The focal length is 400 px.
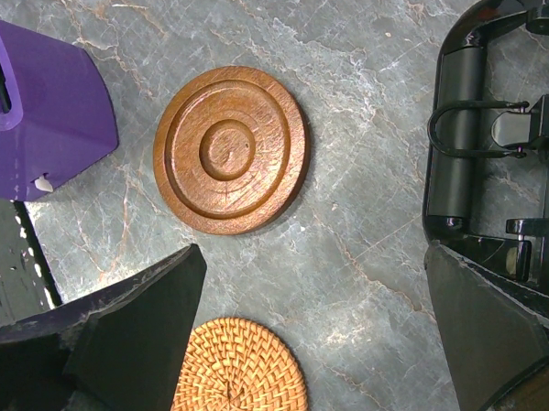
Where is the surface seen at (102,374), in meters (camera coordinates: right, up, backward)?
(-0.035, -0.034, -0.084)

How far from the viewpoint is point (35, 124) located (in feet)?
0.85

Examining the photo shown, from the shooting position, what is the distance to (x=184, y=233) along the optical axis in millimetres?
279

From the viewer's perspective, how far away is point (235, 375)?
0.822 feet

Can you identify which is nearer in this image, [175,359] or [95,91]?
[175,359]

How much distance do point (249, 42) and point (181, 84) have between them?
58 mm

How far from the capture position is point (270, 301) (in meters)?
0.25

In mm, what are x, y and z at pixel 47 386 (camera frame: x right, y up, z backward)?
(-37, -30, -68)

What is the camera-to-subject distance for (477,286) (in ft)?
0.32

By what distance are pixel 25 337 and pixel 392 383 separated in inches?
7.93

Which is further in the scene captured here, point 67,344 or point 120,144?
point 120,144

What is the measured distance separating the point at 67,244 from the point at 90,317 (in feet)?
0.86

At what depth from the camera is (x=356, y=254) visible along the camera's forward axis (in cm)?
23.2

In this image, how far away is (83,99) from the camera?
0.961 feet

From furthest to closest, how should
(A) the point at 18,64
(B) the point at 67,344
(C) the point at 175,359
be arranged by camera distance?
(A) the point at 18,64 > (C) the point at 175,359 > (B) the point at 67,344

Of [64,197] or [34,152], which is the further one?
[64,197]

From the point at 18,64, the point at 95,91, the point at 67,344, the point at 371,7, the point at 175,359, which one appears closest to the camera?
the point at 67,344

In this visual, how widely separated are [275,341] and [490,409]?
165mm

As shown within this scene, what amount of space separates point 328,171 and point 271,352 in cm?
11.6

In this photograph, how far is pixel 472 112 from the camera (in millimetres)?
191

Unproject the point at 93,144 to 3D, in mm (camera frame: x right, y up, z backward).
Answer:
(-126, 43, -293)

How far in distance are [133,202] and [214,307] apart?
9.8 cm

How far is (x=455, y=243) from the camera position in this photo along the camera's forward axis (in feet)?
0.61
